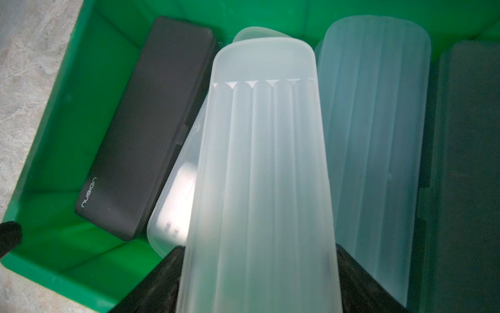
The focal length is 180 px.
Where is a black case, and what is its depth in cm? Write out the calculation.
Location: (167, 86)
Edges: (105, 230), (194, 25)
Apparent size = √((194 - 105)² + (230 - 25)²) = 223 px
Real size ≈ 20.2 cm
Depth = focal length × real size / apparent size = 180 × 20.2 / 223 = 16.3 cm
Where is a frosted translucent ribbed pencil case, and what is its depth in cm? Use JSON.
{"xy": [374, 59], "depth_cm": 13.2}
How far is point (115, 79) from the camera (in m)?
0.177
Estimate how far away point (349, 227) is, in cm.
11.9
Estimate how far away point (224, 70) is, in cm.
11.0
